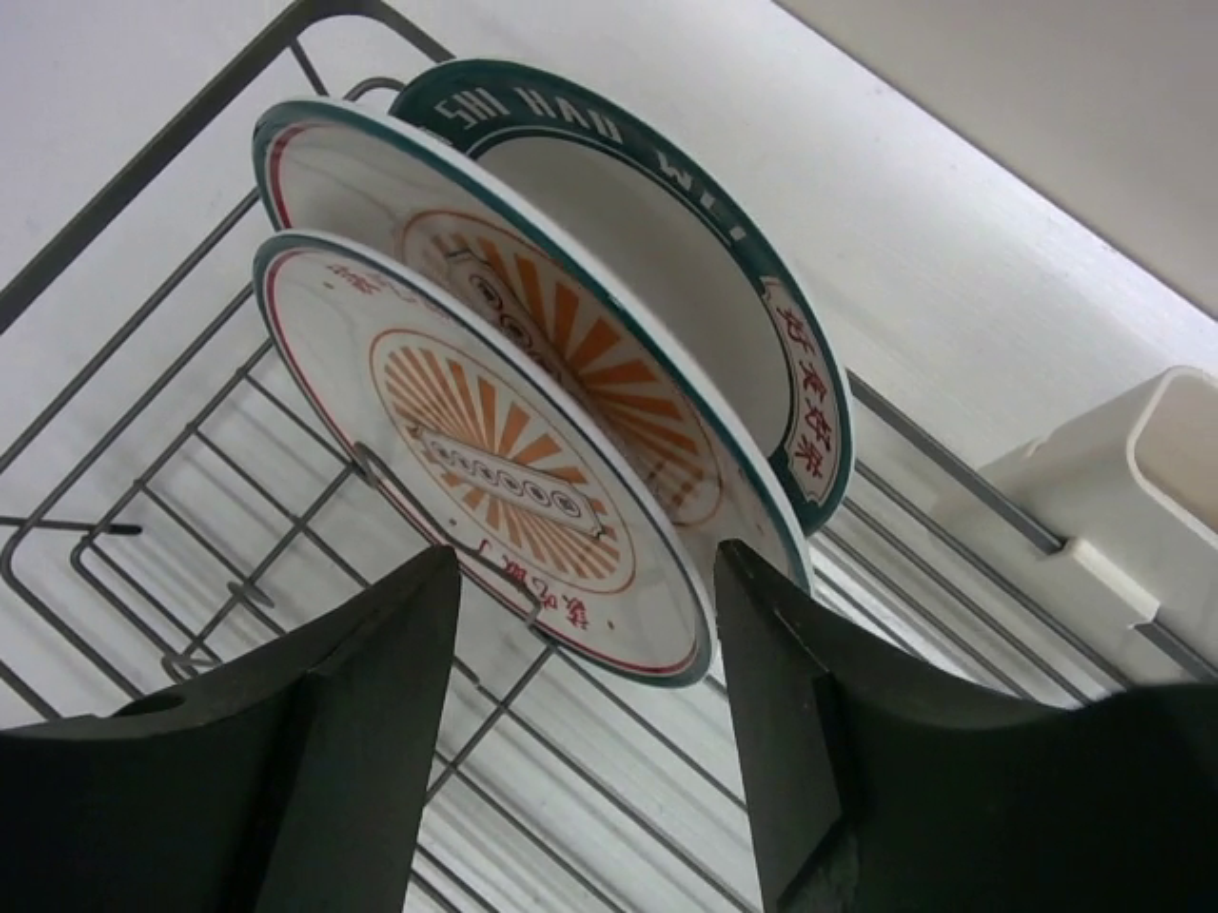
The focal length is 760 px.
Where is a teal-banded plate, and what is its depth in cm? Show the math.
Position in the image: (602, 172)
Edge pixels: (468, 59), (854, 450)
Span in pixels = √((854 − 468)² + (450 − 59)²) = 549 px
True span ≈ 13.3 cm
Distance = focal length × true span ÷ span in pixels = 760 × 13.3 ÷ 549 = 18.4 cm
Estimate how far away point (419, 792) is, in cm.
11.6
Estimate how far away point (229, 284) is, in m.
0.333
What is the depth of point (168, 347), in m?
0.329
